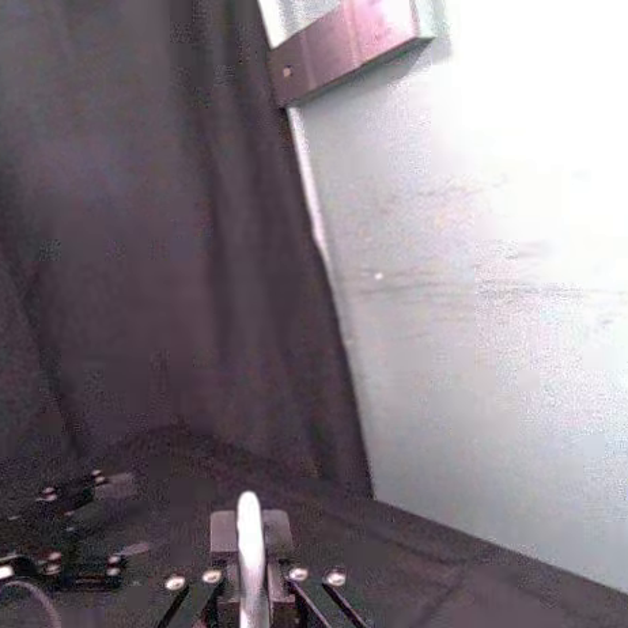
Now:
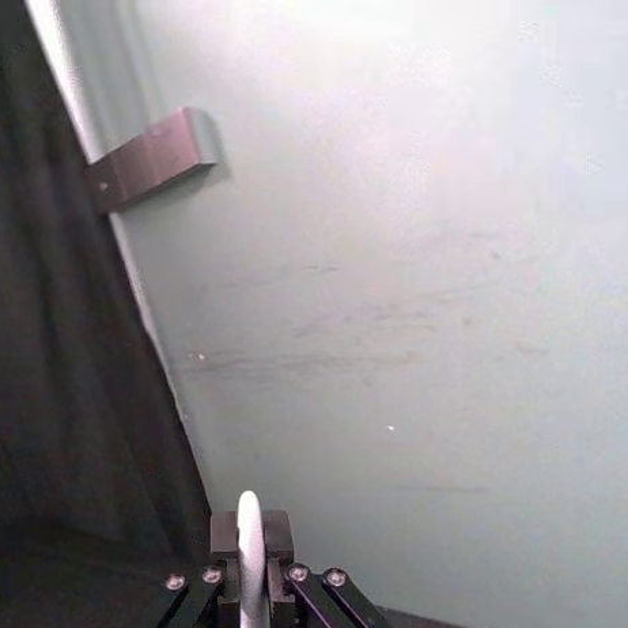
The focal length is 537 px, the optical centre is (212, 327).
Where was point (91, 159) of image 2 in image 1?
[275, 41]
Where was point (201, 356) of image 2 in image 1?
[378, 276]
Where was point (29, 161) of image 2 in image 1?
[206, 43]
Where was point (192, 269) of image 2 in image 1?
[381, 173]
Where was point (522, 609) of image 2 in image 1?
out of view
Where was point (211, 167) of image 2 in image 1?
[428, 43]
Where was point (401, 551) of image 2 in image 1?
[609, 525]
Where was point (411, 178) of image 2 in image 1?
out of view
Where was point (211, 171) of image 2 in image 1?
[427, 48]
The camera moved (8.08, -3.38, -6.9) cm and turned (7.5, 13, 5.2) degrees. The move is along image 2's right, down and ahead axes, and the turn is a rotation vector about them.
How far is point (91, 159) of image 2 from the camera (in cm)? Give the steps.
Match in image 1: (275, 41)
Lens distortion: small
Without the rotation = (275, 41) rotated by (-7.5, -13, -5.2) degrees = (131, 126)
Shift in x = 131 - 91 = 40 px
Pixels from centre = 131 - 212 = -81 px
Depth = (focal length × move right - pixels from centre × move ahead) / shift = (537 × 8.08 - (-81) × (-6.9)) / 40 = (4338.96 - 558.9) / 40 = 3780.06 / 40 = 94.5 cm
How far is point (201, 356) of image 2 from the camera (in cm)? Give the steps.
Match in image 1: (378, 276)
Lens distortion: small
Without the rotation = (378, 276) rotated by (-7.5, -13, -5.2) degrees = (249, 339)
Shift in x = 249 - 201 = 48 px
Pixels from centre = 249 - 212 = 37 px
Depth = (focal length × move right - pixels from centre × move ahead) / shift = (537 × 8.08 - 37 × (-6.9)) / 48 = (4338.96 - (-255.3)) / 48 = 4594.26 / 48 = 95.7 cm
